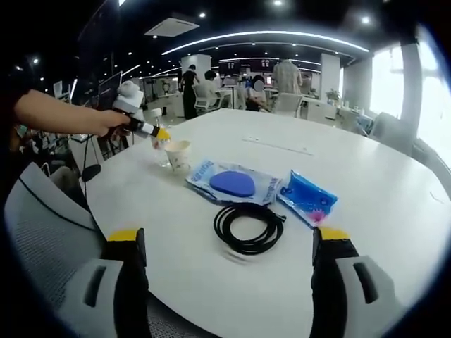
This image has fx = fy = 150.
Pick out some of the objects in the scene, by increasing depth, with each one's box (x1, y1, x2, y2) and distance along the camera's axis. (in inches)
coiled black cable: [214, 203, 286, 256], 9.2 in
blue tissue packet: [277, 170, 338, 228], 10.5 in
blue tissue packet: [185, 160, 282, 205], 13.0 in
paper cup: [164, 141, 191, 175], 13.9 in
white office chair: [273, 93, 302, 118], 88.8 in
green potted plant: [326, 89, 340, 106], 97.3 in
white office chair: [307, 101, 337, 126], 97.7 in
gray mesh chair: [193, 84, 212, 111], 113.4 in
white office chair: [193, 84, 222, 112], 113.7 in
white cabinet: [147, 92, 184, 118], 172.0 in

